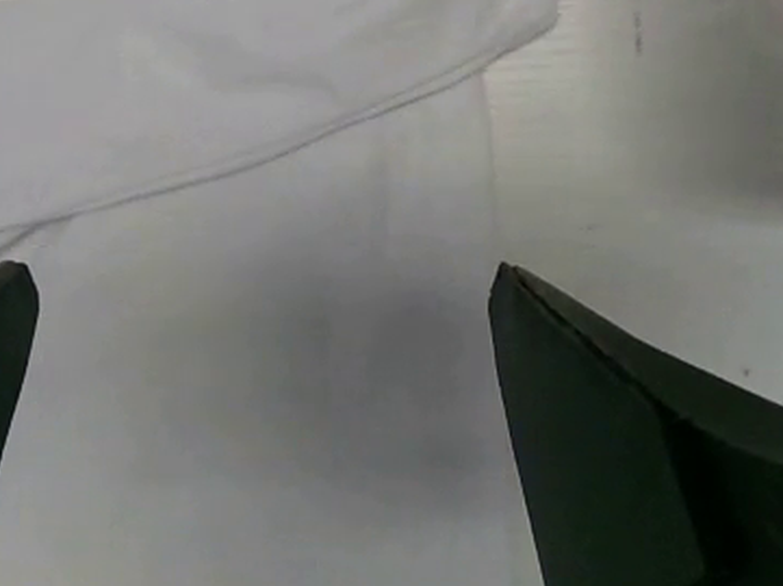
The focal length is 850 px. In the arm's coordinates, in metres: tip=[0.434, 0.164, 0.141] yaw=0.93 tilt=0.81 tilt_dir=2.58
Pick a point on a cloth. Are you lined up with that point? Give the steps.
Cloth: pixel (257, 493)
Where the gripper would land if lowered straight down: (312, 212)
Gap right in the picture: about -0.018 m
Gap up in the picture: about -0.096 m
Picture right, in the arm's axes = (cos(yaw), sin(yaw)) = (cos(0.93), sin(0.93)) = (0.598, 0.802)
Picture up, in the arm's axes = (-sin(yaw), cos(yaw)) = (-0.802, 0.598)
Move = gap right * picture right + gap up * picture up = -0.018 * (0.598, 0.802) + (-0.096) * (-0.802, 0.598) = (0.066, -0.072) m
Goal = tip + move = (0.434, 0.164) + (0.066, -0.072) = (0.500, 0.092) m
Distance to move = sqrt(0.066^2 + (-0.072)^2) = 0.098 m
Lined up (within 0.02 m)? 0.098 >= 0.02, so no
